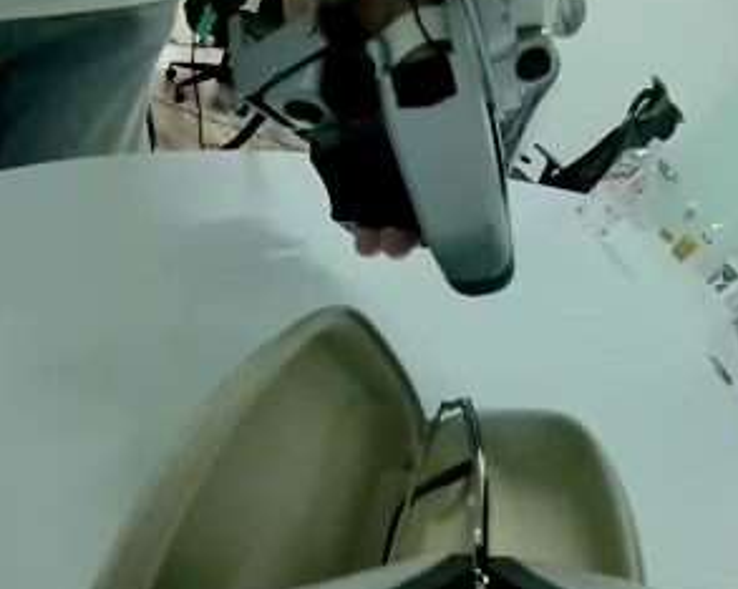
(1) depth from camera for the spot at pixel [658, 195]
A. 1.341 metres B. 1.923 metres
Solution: B
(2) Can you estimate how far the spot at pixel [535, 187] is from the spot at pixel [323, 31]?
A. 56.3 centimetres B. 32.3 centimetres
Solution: A
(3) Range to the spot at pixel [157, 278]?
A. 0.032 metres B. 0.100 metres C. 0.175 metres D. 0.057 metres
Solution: C
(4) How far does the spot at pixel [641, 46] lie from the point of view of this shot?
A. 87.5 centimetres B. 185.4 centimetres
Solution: B
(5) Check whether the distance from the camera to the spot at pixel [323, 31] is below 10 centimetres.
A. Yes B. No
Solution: B
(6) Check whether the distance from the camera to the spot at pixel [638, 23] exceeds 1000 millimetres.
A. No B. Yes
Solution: B
